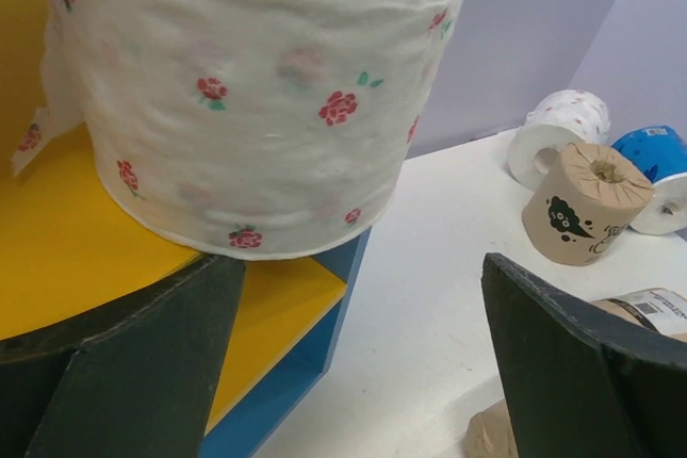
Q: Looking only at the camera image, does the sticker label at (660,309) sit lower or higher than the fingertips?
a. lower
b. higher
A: a
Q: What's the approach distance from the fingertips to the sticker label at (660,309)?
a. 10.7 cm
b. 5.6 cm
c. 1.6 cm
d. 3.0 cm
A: a
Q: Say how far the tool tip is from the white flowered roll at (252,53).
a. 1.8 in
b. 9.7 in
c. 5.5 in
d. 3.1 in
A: d
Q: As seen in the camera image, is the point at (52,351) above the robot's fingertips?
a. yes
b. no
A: b
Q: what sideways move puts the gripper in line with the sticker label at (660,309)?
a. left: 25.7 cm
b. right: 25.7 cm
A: b
